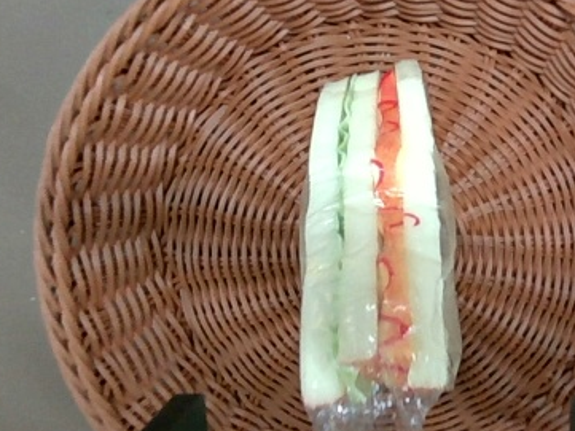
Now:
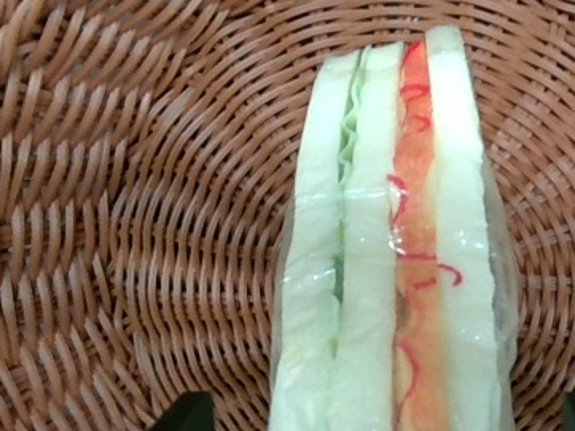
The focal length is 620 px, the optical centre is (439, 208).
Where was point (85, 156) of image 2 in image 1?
[149, 156]
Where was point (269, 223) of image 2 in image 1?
[284, 202]
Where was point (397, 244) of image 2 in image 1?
[378, 201]
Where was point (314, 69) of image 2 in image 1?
[316, 90]
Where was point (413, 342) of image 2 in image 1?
[389, 258]
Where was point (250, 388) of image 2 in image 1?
[270, 328]
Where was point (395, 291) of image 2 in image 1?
[377, 230]
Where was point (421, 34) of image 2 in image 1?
[392, 65]
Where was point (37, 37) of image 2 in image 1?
[125, 71]
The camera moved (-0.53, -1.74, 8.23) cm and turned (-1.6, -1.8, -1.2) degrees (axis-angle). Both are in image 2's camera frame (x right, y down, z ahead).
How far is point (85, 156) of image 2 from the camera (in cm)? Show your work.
Same point in image 1: (149, 156)
Lens distortion: small
Without the rotation = (149, 156) rotated by (1.6, 1.8, 1.2) degrees = (173, 134)
Disparity in x = 173 - 85 = 88 px
Pixels from centre = 173 - 439 = -266 px
Depth = (focal length * move right - pixels from centre * move ahead) / disparity = (620 * (-0.53) - (-266) * 8.23) / 88 = (-328.6 - (-2189.18)) / 88 = 1860.58 / 88 = 21.1 cm
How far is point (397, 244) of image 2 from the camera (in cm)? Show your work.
Same point in image 1: (378, 201)
Lens distortion: small
Without the rotation = (378, 201) rotated by (1.6, 1.8, 1.2) degrees = (398, 183)
Disparity in y = 183 - 244 = -61 px
Pixels from centre = 183 - 208 = -25 px
Depth = (focal length * move down - pixels from centre * move ahead) / disparity = (620 * (-1.74) - (-25) * 8.23) / (-61) = (-1078.8 - (-205.75)) / (-61) = -873.05 / (-61) = 14.3 cm
